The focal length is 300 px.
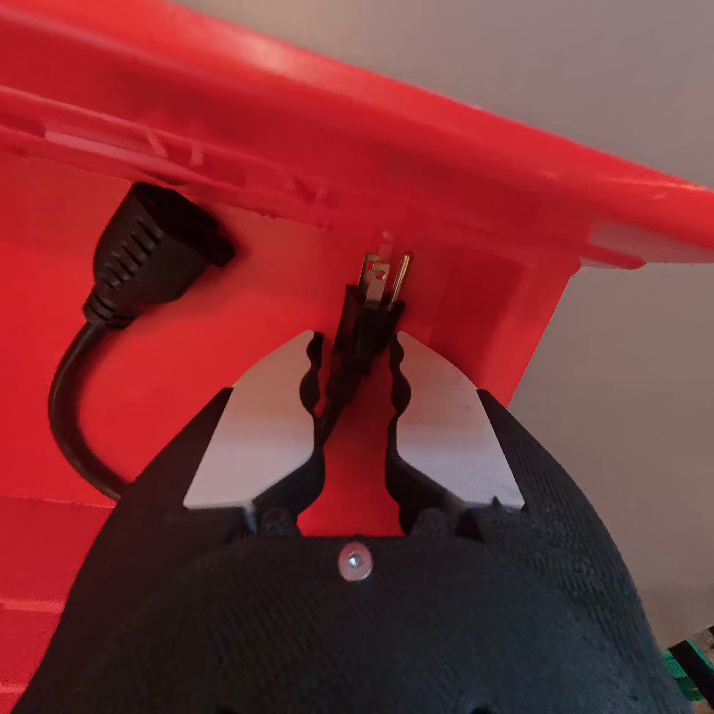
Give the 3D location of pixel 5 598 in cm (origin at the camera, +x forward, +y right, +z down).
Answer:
(13.9, -16.3, 11.2)

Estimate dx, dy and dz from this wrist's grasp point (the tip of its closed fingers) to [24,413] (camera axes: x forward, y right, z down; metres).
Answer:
(0.012, -0.174, 0.039)

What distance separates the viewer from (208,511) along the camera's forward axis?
61 millimetres

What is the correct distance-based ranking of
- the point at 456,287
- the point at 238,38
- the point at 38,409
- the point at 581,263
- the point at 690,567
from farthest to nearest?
the point at 690,567, the point at 38,409, the point at 456,287, the point at 581,263, the point at 238,38

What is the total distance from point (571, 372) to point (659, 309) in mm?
49

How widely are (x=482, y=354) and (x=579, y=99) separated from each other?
0.350 feet

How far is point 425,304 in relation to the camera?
0.470 feet

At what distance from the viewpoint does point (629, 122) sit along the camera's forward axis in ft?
0.391

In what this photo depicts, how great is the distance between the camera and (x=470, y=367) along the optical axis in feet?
0.375

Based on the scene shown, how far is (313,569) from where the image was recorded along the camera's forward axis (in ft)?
0.160

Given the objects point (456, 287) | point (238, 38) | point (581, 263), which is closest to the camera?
point (238, 38)

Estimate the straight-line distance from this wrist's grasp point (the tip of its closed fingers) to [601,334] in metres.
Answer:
0.128

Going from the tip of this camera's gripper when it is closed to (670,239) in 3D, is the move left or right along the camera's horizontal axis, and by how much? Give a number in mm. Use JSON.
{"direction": "right", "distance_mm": 45}

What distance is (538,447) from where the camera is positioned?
0.245 feet

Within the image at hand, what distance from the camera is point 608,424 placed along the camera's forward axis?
17.8cm

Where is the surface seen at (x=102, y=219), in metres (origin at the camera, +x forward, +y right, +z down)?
(0.123, -0.105, -0.056)

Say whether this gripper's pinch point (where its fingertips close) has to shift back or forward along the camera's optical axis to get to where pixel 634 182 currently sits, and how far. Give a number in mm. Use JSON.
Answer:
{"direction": "back", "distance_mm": 108}

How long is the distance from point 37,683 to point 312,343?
9.5 cm

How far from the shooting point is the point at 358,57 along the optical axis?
0.355ft

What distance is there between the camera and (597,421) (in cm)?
17.7

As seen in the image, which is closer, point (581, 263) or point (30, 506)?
point (581, 263)

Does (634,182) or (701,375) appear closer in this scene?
(634,182)

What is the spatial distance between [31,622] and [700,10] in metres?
0.363

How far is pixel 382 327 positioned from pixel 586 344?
11.3 cm

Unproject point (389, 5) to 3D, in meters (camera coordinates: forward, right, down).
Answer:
(0.103, 0.011, -0.121)

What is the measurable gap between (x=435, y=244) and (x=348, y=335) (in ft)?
0.170
